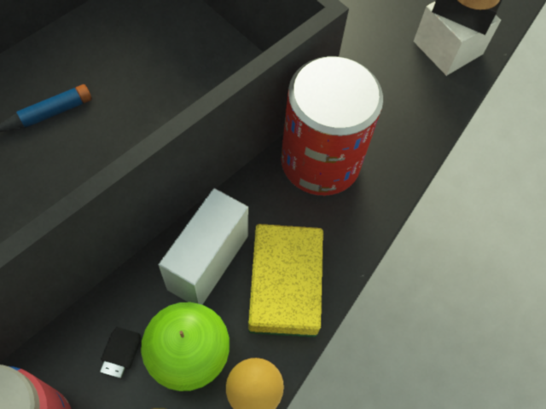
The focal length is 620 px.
Q1. depth of the sponge at pixel (287, 281)
[cm]
A1. ~49.6 centimeters

Q2. how far away is the surface at (317, 368) from the camera in this shot
[cm]
A2. ~141.7 centimeters

Q3. camera distance: the marker at pixel (44, 109) less than the can at pixel (329, 123)? Reply YES or NO.
A3. NO

Q4. At what distance from the camera does the ball at pixel (254, 385) appear, in cm?
A4. ~44.5 centimeters

